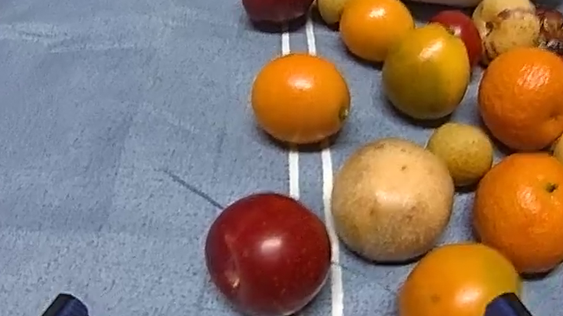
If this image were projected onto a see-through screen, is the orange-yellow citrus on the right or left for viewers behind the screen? Left
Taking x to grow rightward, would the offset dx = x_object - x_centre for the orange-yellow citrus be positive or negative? Positive
